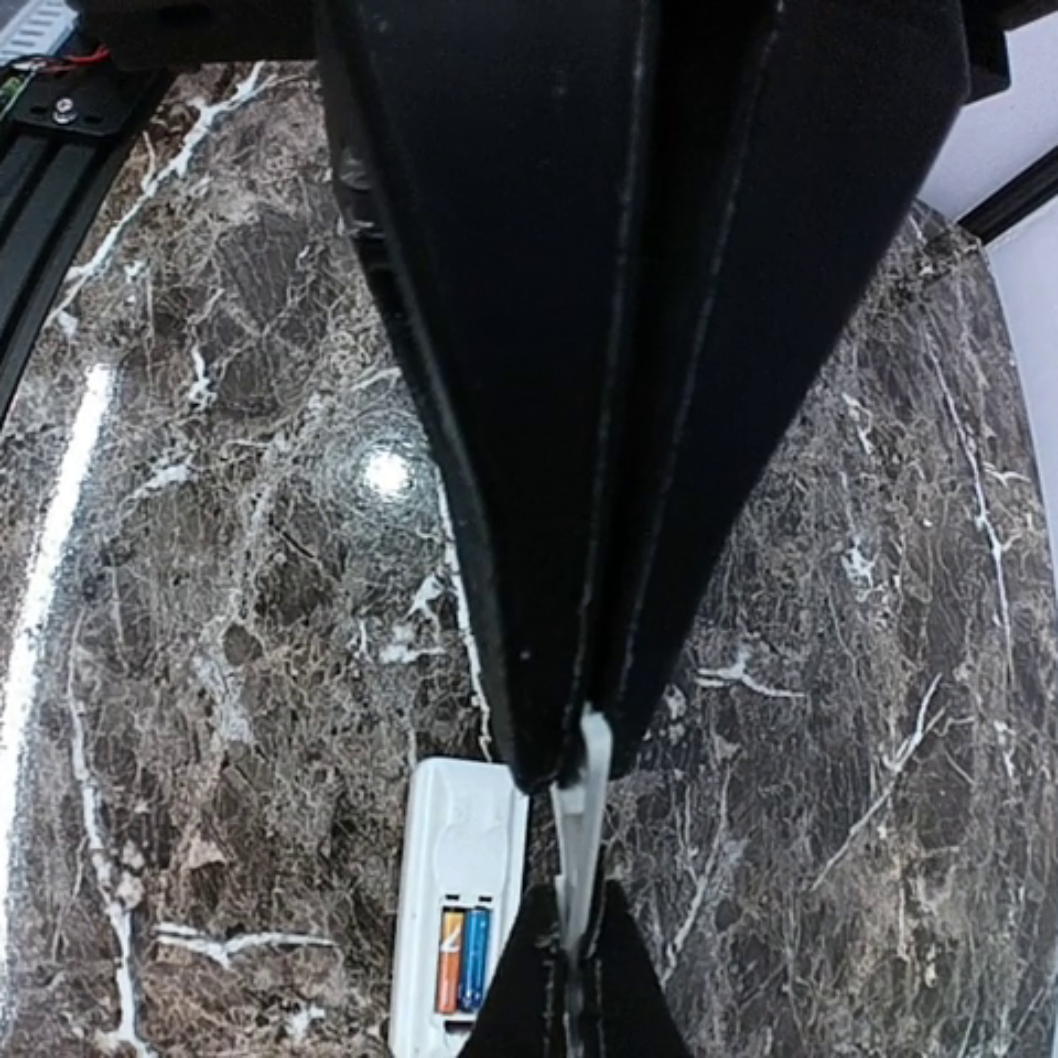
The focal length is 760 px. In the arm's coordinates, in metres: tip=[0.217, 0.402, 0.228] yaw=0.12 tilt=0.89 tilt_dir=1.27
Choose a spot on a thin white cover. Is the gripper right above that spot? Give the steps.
Thin white cover: pixel (580, 827)
Going straight down, the gripper lands at: (336, 825)
Offset right in the picture ~ -0.008 m (measured in the arm's xy plane; from this camera angle, the point appears right of the landing spot)
Offset up in the picture ~ 0.013 m
Picture right, in the arm's axes = (cos(yaw), sin(yaw)) = (cos(0.12), sin(0.12)) = (0.993, 0.120)
Picture up, in the arm's axes = (-sin(yaw), cos(yaw)) = (-0.120, 0.993)
Move = offset right * picture right + offset up * picture up = -0.008 * (0.993, 0.120) + 0.013 * (-0.120, 0.993) = (-0.010, 0.012) m
New position = tip + move = (0.217, 0.402) + (-0.010, 0.012) = (0.207, 0.414) m
Length of the move = sqrt((-0.010)**2 + 0.012**2) = 0.016 m
Lined up (within 0.02 m)? 0.016 < 0.02, so yes
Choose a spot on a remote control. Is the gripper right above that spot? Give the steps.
Remote control: pixel (461, 871)
Going straight down, the gripper lands at: (336, 825)
Offset right in the picture ~ 0.045 m
Offset up in the picture ~ -0.017 m
Picture right, in the arm's axes = (cos(yaw), sin(yaw)) = (cos(0.12), sin(0.12)) = (0.993, 0.120)
Picture up, in the arm's axes = (-sin(yaw), cos(yaw)) = (-0.120, 0.993)
Move = offset right * picture right + offset up * picture up = 0.045 * (0.993, 0.120) + (-0.017) * (-0.120, 0.993) = (0.047, -0.011) m
New position = tip + move = (0.217, 0.402) + (0.047, -0.011) = (0.264, 0.391) m
Length of the move = sqrt(0.047**2 + (-0.011)**2) = 0.048 m
Lined up (within 0.02 m)? 0.048 >= 0.02, so no
